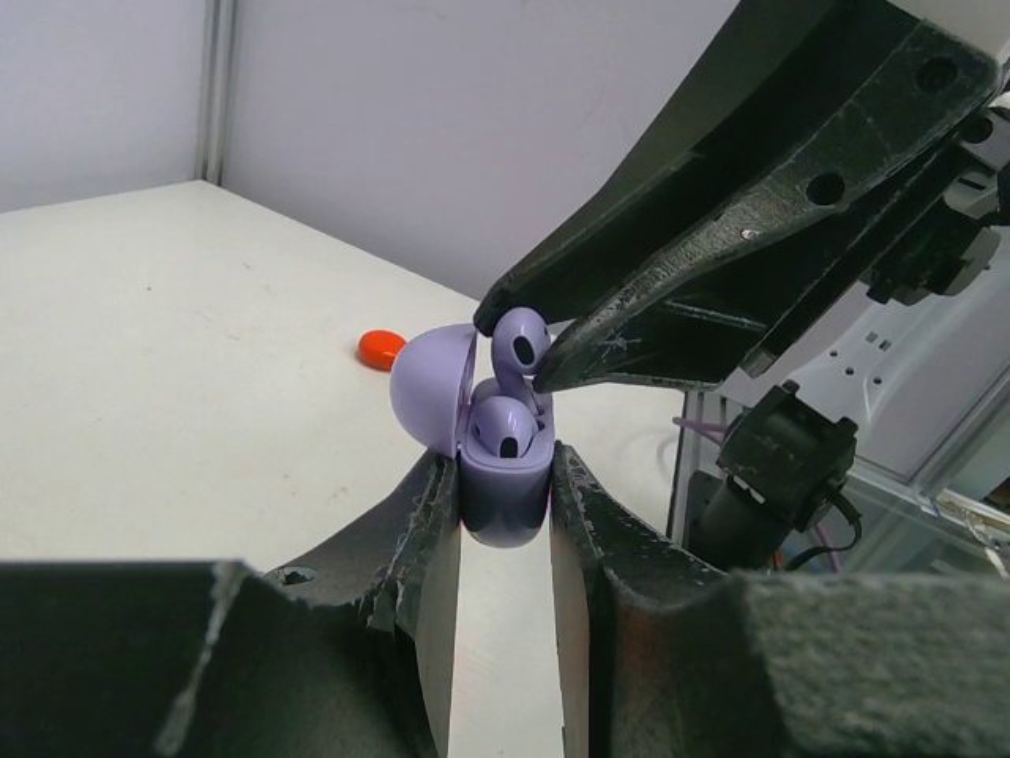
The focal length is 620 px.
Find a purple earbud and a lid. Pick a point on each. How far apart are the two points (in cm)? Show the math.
Purple earbud: pixel (521, 340), depth ≈ 13.5 cm
Lid: pixel (433, 370), depth ≈ 13.0 cm
Gap in the image plane ≈ 2.0 cm
Depth gap = 13.5 − 13.0 = 0.5 cm
Distance = √(gap in the image plane² + depth gap²) = √(2.0² + 0.5²) = 2.1 cm
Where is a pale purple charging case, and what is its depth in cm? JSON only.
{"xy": [502, 490], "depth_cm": 12.9}
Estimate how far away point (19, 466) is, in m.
0.368
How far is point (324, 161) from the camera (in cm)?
81.6
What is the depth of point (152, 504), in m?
0.376
